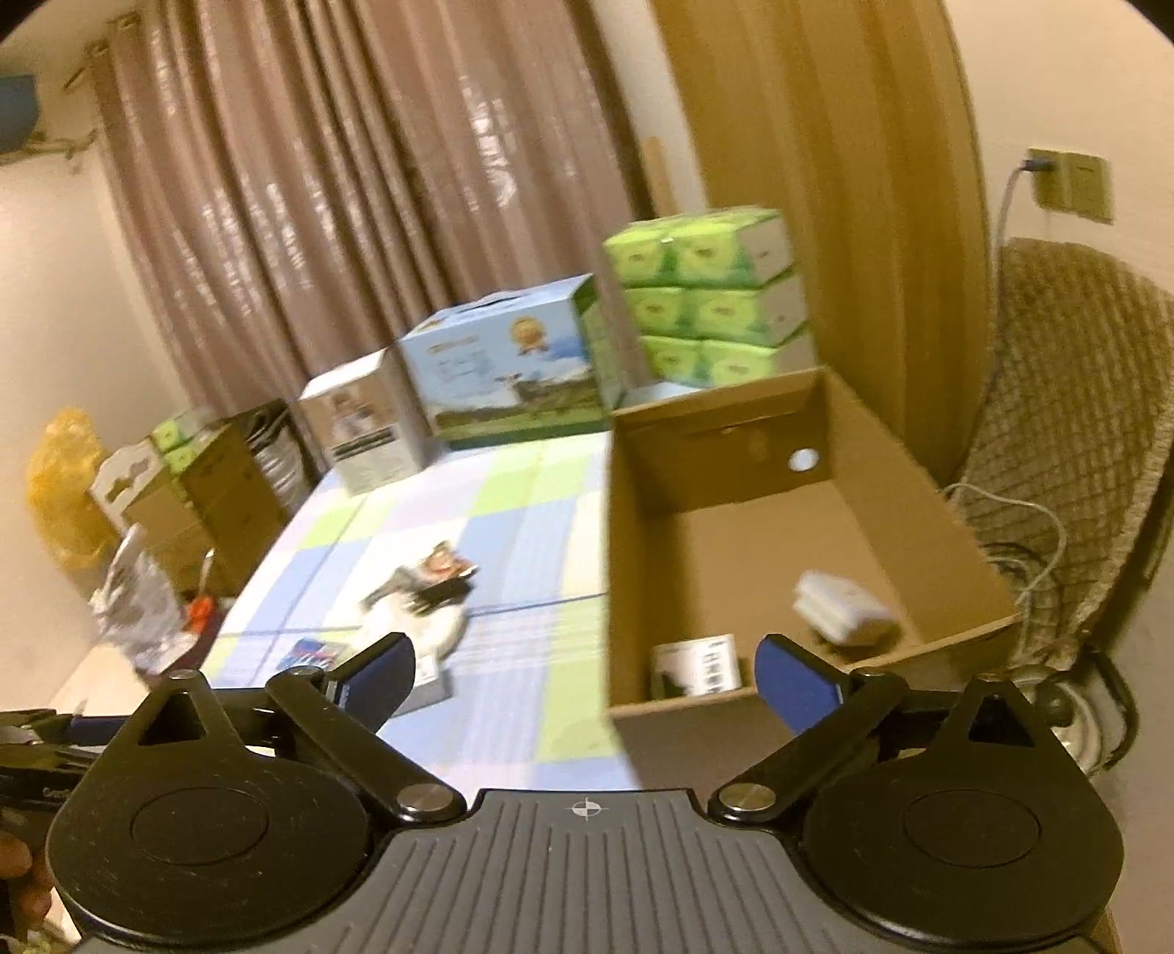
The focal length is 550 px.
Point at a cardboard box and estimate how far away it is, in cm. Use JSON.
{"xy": [511, 365], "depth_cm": 76.2}
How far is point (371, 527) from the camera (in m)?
0.76
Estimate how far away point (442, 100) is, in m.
1.27
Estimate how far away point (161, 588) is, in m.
1.10
